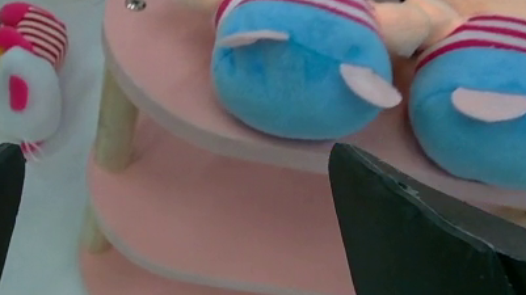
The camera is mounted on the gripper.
<question>Looking at the image, is the toy at (505, 7) situated on the gripper's left or right?</question>
<answer>Right</answer>
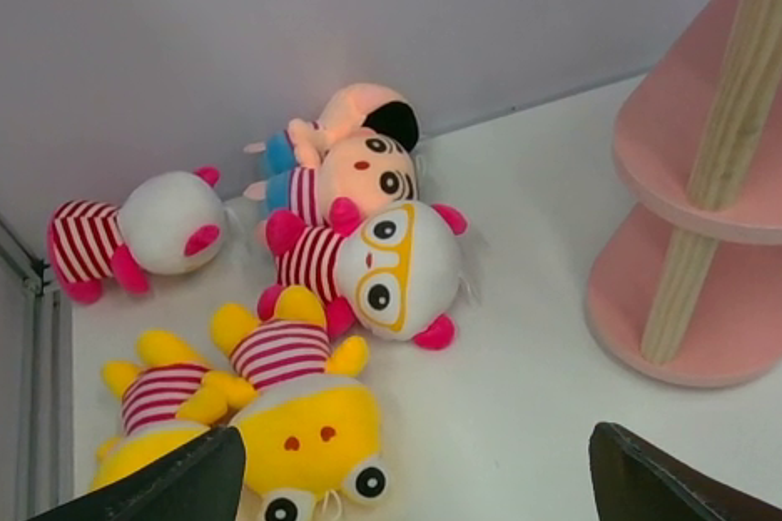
<question>Looking at the image, is the yellow toy at (306, 423) situated on the gripper's left or right?</question>
<answer>Left</answer>
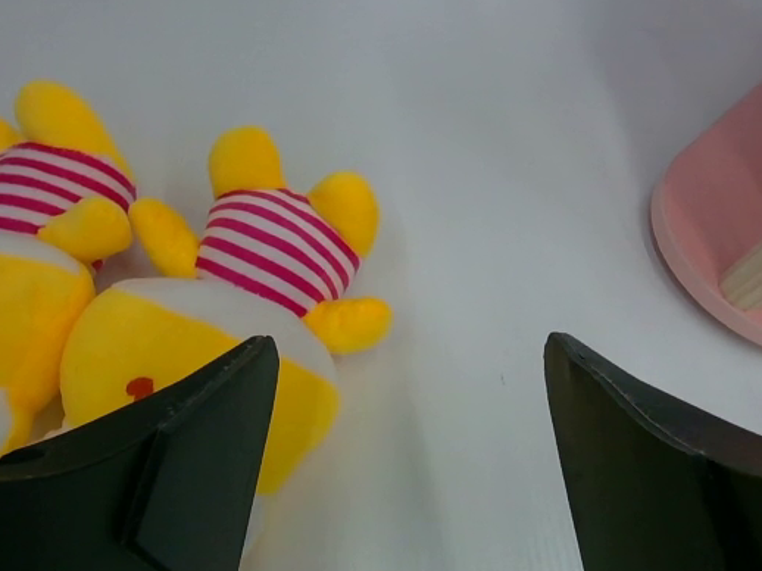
<question>Looking at the image, is the yellow toy at (49, 193) situated on the gripper's left or right?</question>
<answer>Left</answer>
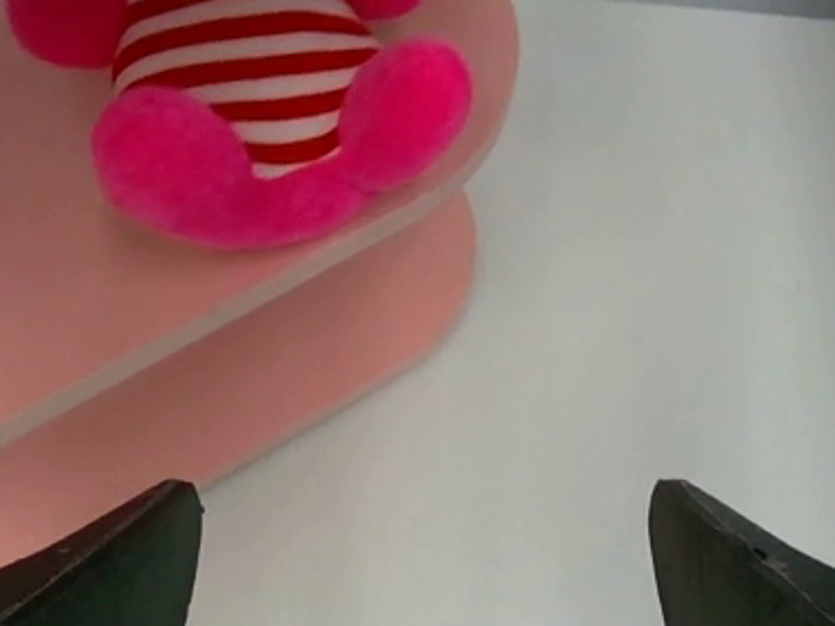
<question>Looking at the image, is the toy at (262, 115) situated on the gripper's left or right?</question>
<answer>Left</answer>
